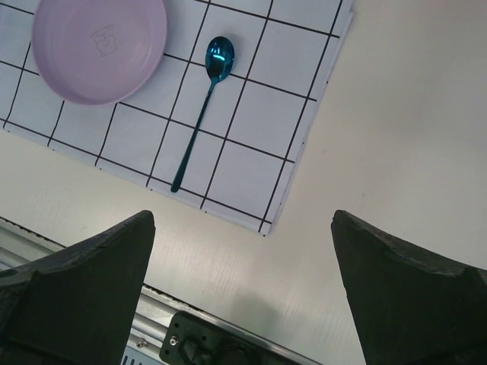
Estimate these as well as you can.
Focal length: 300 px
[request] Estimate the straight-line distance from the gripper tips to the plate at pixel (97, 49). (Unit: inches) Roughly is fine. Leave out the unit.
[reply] 16
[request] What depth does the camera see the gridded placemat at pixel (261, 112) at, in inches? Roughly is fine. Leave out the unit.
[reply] 15
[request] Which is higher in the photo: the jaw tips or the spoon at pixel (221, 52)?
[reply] the spoon at pixel (221, 52)
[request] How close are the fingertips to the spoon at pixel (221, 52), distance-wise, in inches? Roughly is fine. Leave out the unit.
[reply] 11
